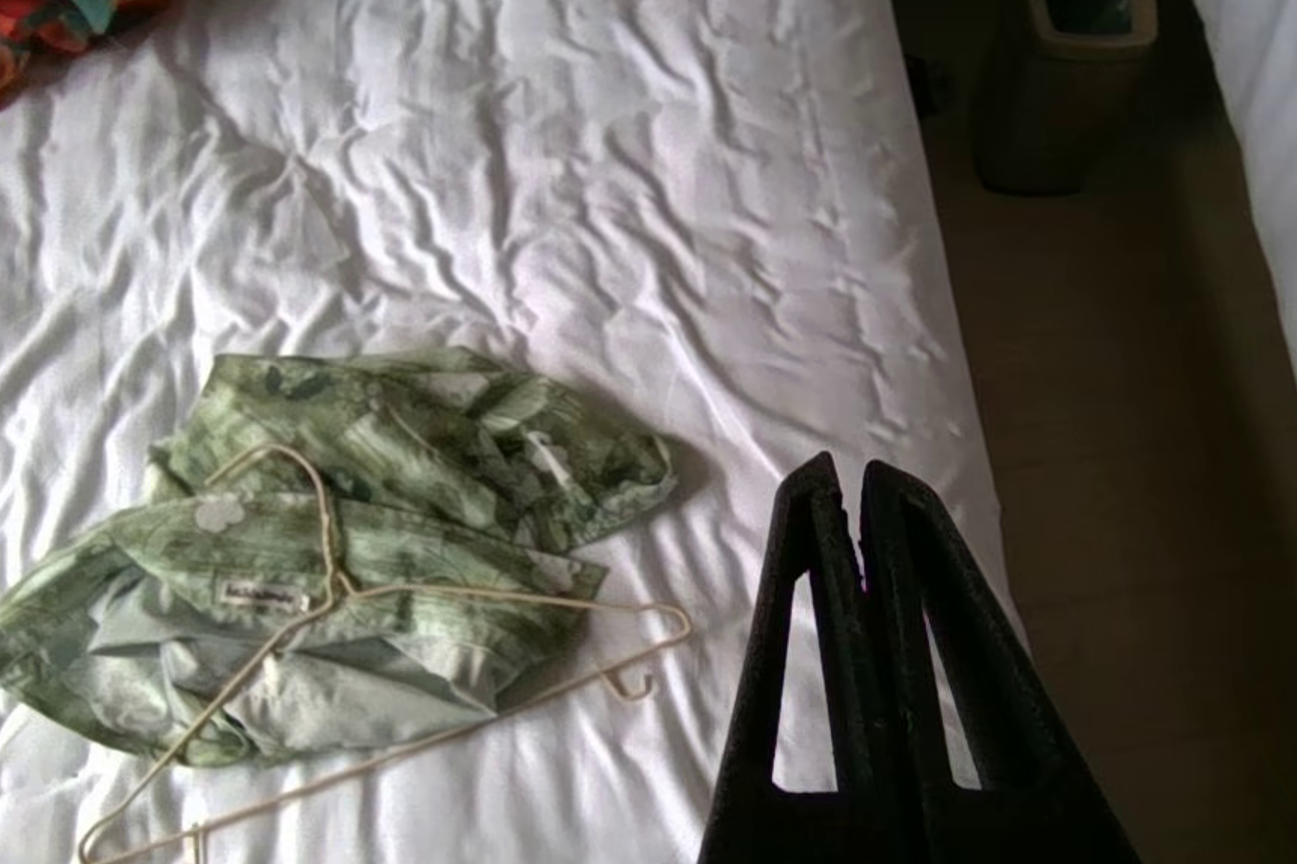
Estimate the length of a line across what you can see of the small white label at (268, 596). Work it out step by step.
True size: about 5.5 cm
Edges: (219, 589), (310, 602)
Size in pixels = sqrt((310 - 219)^2 + (602 - 589)^2) = 92 px
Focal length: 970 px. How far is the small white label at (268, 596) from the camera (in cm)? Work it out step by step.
Distance from the camera = focal length * true size / size in pixels = 970 * 5.5 / 92 = 58.0 cm
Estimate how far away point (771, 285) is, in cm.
76.4
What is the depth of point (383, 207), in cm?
78.0
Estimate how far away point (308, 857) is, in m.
0.611
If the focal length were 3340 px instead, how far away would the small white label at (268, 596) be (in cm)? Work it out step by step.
Distance from the camera = focal length * true size / size in pixels = 3340 * 5.5 / 92 = 199.7 cm
